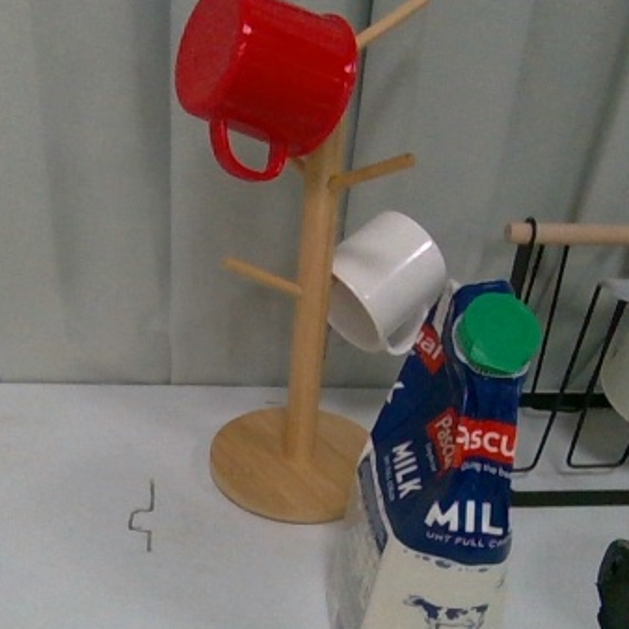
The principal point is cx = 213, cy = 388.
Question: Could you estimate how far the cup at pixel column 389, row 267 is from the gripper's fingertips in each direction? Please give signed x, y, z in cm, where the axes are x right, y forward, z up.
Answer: (9.9, 35.7, 9.7)

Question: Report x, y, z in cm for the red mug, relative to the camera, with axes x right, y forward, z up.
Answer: (2.3, 34.1, 14.9)

